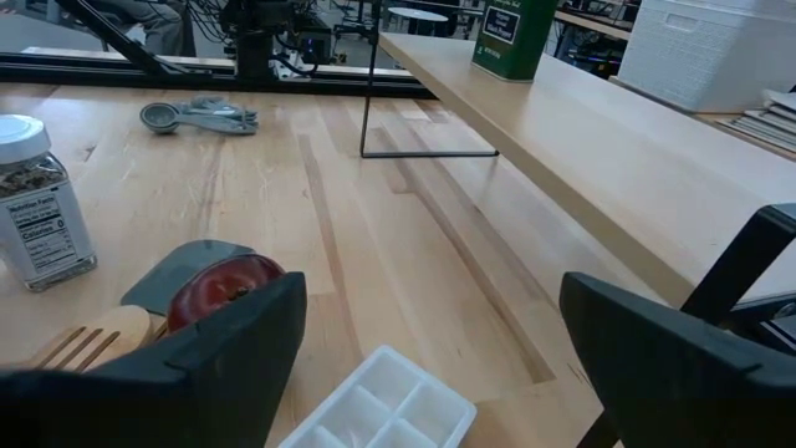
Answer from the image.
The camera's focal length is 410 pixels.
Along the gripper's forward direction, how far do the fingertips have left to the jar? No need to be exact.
approximately 141 millimetres

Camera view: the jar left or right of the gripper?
left

